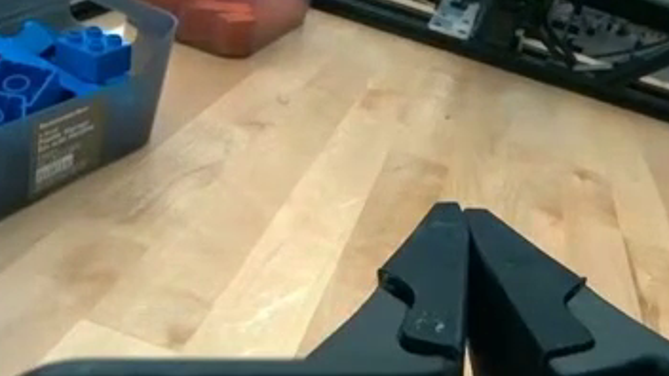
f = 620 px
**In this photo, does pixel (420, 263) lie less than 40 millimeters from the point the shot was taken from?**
No.

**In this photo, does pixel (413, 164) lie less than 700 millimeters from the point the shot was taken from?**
Yes.

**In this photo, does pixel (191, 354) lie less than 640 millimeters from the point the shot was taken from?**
Yes.

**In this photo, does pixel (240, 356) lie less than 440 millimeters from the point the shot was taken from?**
Yes.

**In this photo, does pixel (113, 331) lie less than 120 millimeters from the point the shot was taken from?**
No.

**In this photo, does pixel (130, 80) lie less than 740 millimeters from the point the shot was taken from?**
Yes.

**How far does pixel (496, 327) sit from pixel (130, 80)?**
337 millimeters.

